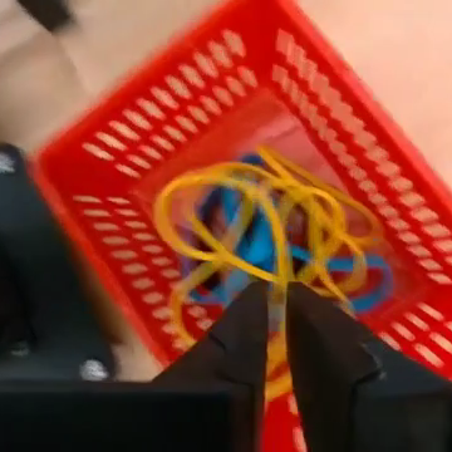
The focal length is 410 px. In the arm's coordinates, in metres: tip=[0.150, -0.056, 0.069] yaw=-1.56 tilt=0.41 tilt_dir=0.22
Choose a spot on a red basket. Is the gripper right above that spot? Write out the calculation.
Red basket: at (247, 86)
Spot straight below the gripper: (274, 278)
Error right in the picture ≈ -0.012 m
Error up in the picture ≈ 0.090 m
Picture right, in the arm's axes = (cos(yaw), sin(yaw)) = (cos(-1.56), sin(-1.56)) = (0.011, -1.000)
Picture up, in the arm's axes = (-sin(yaw), cos(yaw)) = (1.000, 0.011)
Move = error right × picture right + error up × picture up = -0.012 × (0.011, -1.000) + 0.090 × (1.000, 0.011) = (0.090, 0.013) m
New position = tip + move = (0.150, -0.056) + (0.090, 0.013) = (0.240, -0.043) m
Length of the move = √(0.090² + 0.013²) = 0.091 m
Lined up (within 0.02 m)? 0.091 ≥ 0.02, so no
